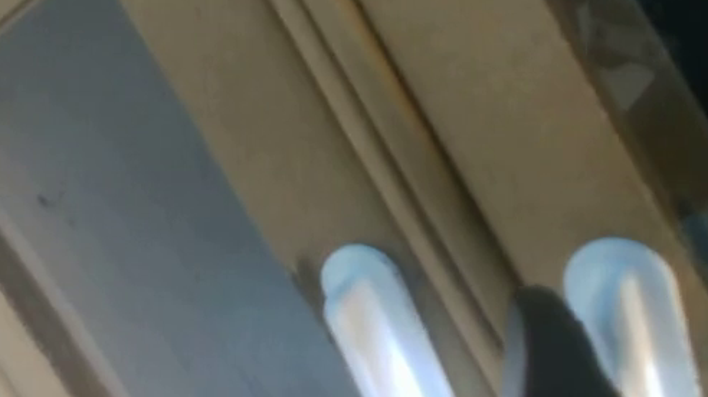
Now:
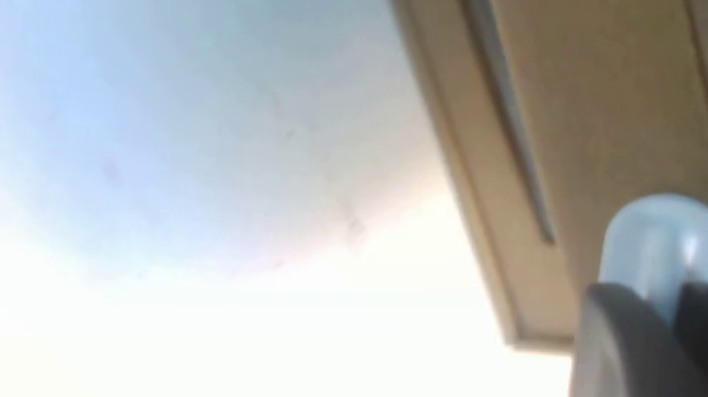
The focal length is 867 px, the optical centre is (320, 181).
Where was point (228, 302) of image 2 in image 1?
out of view
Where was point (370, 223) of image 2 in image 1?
out of view
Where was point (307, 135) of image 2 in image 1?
out of view
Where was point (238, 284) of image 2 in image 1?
out of view
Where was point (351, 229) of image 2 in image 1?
out of view
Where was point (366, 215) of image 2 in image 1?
out of view
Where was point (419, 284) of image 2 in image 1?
out of view
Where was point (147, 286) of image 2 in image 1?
out of view
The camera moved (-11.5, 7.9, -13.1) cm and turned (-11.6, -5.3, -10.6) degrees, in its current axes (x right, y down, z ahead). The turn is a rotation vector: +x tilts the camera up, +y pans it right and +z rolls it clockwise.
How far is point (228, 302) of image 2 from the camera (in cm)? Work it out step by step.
Match in image 1: out of view, so can't triangulate
Estimated depth ≈ 29.0 cm
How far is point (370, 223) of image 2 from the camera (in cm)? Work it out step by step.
Match in image 1: out of view, so can't triangulate
Estimated depth ≈ 34.6 cm
